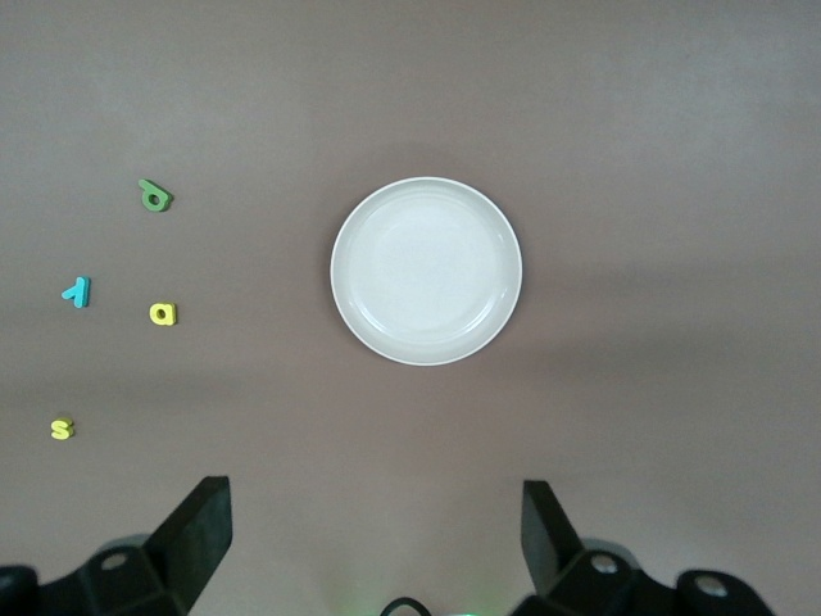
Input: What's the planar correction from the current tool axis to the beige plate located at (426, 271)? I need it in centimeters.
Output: Right: 2.8 cm, up: 5.8 cm.
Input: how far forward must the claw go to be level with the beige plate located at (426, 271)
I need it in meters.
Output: 0.381 m.
